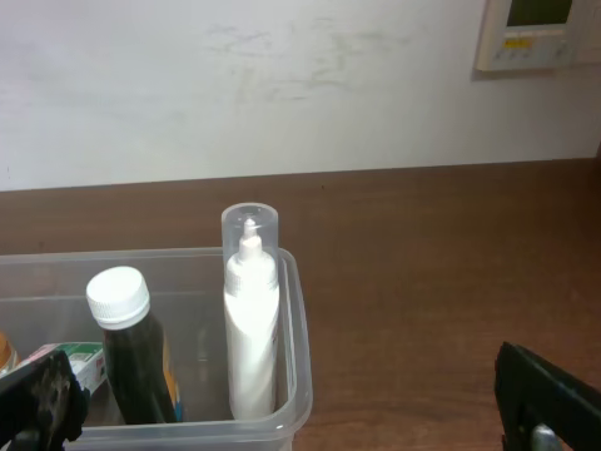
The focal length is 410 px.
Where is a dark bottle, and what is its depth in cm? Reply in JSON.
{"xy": [142, 382], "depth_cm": 21.0}
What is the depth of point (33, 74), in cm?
54.5
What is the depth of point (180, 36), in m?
0.53
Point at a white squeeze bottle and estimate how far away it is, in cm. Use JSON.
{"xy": [251, 267], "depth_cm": 21.0}
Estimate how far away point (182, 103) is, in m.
0.57
